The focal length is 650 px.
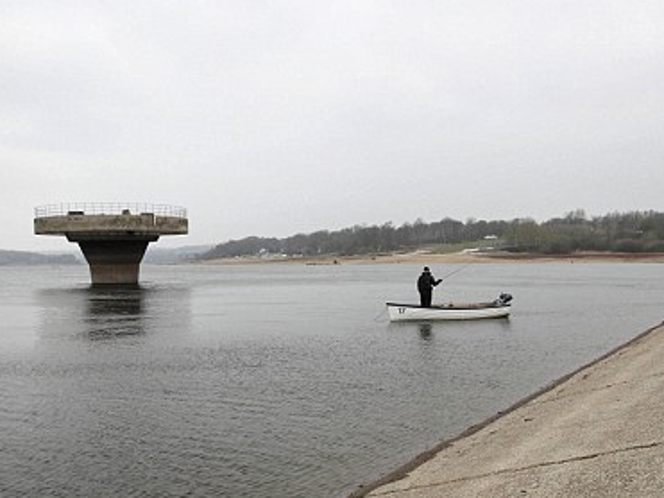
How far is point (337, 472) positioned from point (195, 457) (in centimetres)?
282

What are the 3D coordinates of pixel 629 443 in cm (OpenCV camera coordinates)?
(426, 279, 906)

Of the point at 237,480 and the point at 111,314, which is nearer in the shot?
the point at 237,480

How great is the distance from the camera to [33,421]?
14977 mm

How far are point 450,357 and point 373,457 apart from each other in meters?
11.9

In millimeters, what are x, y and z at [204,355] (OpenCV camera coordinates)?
(-4906, 4149, 24902)

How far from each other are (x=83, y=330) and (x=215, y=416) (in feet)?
70.6

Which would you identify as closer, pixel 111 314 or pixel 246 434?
pixel 246 434

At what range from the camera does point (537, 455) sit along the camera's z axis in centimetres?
951

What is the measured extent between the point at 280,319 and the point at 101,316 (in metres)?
12.3

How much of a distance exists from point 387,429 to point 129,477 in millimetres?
5449

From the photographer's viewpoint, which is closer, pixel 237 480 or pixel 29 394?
pixel 237 480

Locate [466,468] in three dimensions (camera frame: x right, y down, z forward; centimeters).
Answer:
(207, 339, 977)

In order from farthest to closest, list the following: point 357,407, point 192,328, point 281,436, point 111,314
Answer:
point 111,314 → point 192,328 → point 357,407 → point 281,436

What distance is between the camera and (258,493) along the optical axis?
1002cm

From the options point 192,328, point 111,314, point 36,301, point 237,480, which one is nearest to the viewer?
point 237,480

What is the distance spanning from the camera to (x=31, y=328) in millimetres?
35511

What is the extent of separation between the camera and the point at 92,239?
70534mm

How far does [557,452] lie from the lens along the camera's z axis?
944cm

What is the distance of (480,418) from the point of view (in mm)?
14507

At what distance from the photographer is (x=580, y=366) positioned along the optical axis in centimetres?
2092

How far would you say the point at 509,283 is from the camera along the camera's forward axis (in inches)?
3056

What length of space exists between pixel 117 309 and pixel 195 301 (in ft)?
26.5
